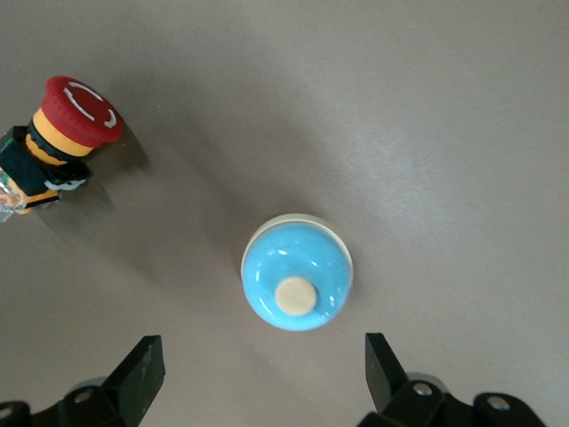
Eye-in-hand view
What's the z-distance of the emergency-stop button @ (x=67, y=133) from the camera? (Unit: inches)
The emergency-stop button @ (x=67, y=133) sits about 6.3 in away.
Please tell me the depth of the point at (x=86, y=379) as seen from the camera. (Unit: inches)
Its depth is about 8.8 in.
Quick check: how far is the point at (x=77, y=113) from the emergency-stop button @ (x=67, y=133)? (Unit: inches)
~0.4 in
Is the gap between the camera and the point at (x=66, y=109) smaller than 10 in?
yes
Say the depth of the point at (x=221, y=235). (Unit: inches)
That's 7.9 in.
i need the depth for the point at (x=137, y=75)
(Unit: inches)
I'd estimate 7.2 in.
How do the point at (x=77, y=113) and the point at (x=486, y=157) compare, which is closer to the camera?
That's the point at (x=77, y=113).
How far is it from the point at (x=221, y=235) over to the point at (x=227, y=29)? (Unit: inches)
Close to 4.3 in.
